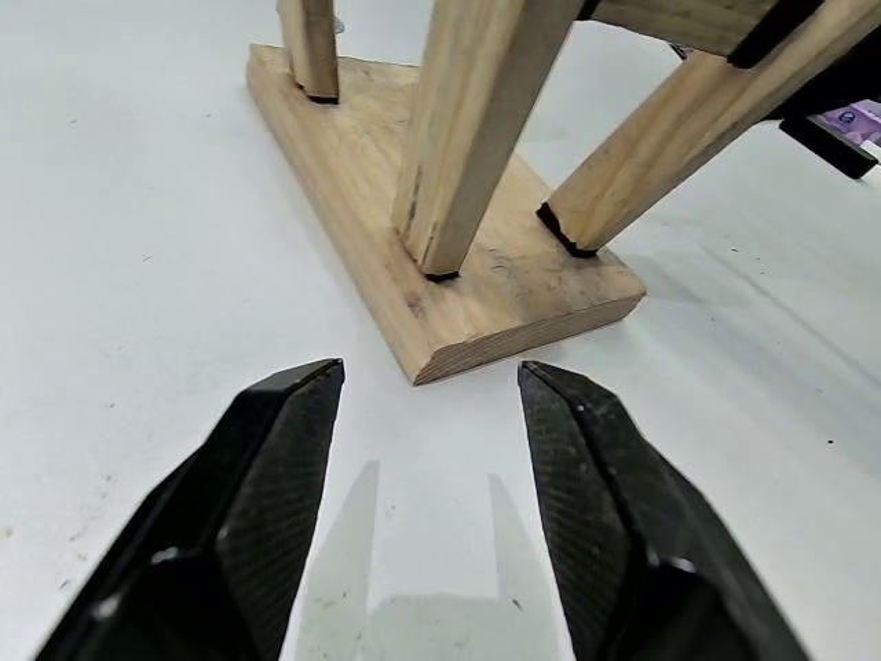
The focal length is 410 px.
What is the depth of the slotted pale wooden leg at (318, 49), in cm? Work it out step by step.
Real size ~ 2.3 cm
Opposite edges: (289, 52), (335, 48)
Size in pixels = sqrt((335 - 289)**2 + (52 - 48)**2) = 46 px
Distance from the camera = focal length * real size / size in pixels = 410 * 2.3 / 46 = 20.5 cm
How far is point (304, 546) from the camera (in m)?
0.078
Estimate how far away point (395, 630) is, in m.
0.119
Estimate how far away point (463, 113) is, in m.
0.118
